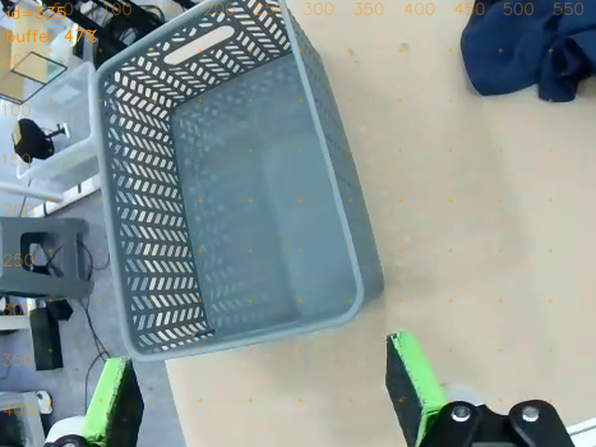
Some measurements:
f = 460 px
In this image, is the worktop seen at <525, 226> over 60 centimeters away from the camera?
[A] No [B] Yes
[A]
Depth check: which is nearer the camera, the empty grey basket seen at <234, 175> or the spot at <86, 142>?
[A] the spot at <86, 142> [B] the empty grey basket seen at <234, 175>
[B]
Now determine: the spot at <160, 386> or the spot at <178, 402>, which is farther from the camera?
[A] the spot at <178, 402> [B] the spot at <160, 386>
[B]
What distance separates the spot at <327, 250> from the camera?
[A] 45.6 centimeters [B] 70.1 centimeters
[A]
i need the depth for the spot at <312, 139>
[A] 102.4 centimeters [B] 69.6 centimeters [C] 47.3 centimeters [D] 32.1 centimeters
[C]
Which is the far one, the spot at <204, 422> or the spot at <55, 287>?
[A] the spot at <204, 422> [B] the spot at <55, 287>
[B]
